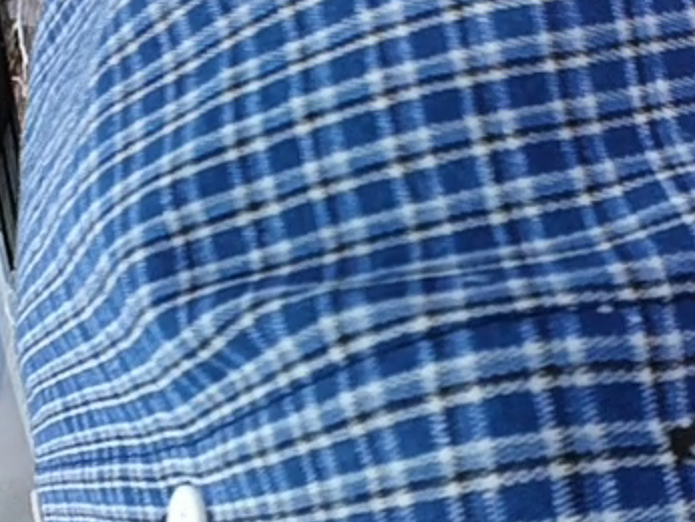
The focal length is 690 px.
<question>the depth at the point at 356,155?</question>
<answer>8 cm</answer>
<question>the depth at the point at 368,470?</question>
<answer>7 cm</answer>
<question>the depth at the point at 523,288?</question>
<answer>7 cm</answer>
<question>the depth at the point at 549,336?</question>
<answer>6 cm</answer>
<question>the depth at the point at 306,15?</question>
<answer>8 cm</answer>
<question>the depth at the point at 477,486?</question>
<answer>6 cm</answer>
